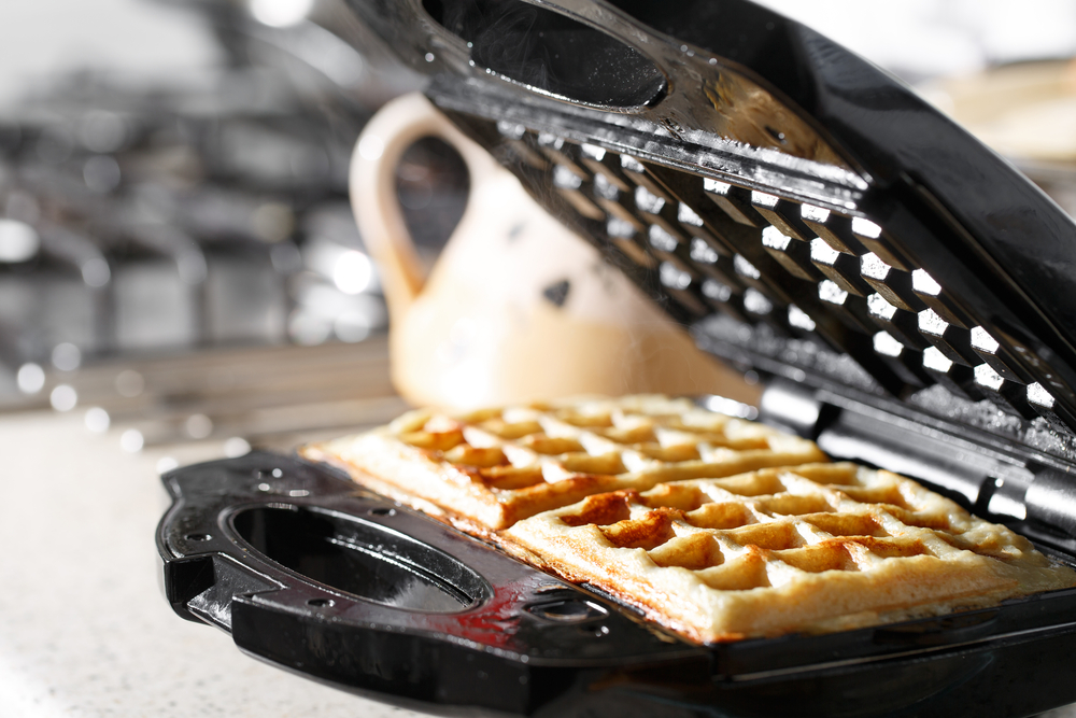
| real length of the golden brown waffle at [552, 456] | 13 cm |
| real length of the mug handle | 8 cm |
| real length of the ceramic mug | 15 cm |
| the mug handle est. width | 4 cm |
